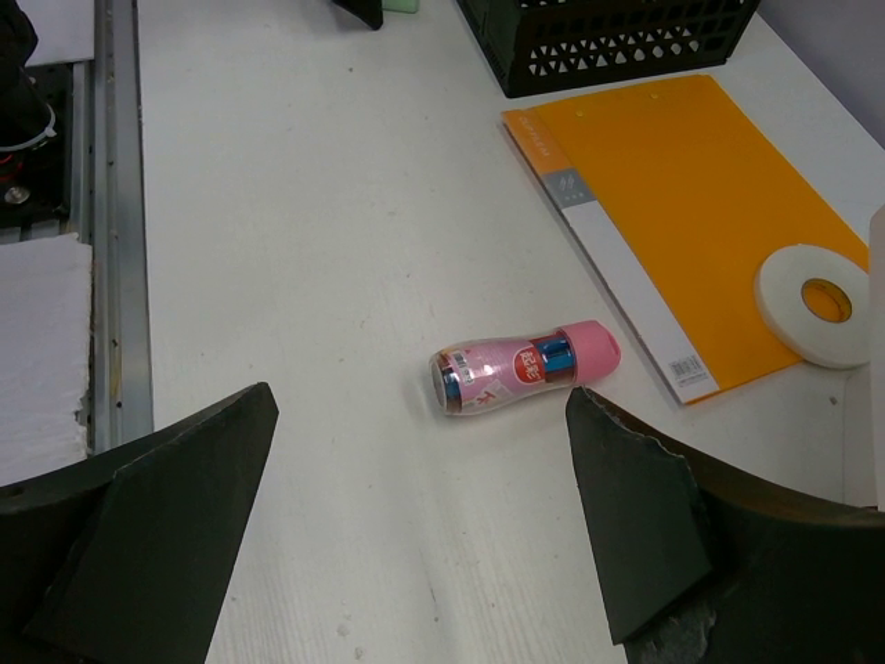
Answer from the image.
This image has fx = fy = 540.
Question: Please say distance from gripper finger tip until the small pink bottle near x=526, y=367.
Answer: ~0.218 m

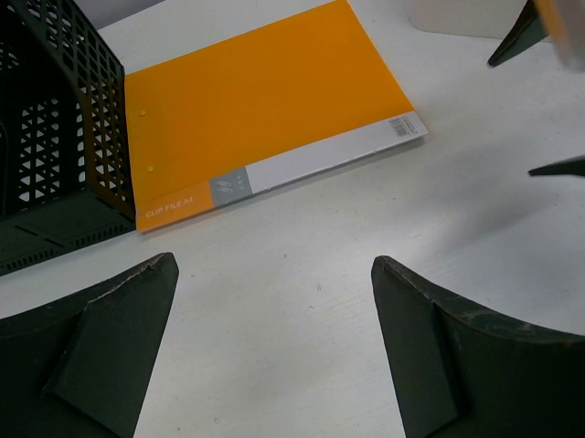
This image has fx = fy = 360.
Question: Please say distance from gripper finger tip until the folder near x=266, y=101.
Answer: ~0.310 m

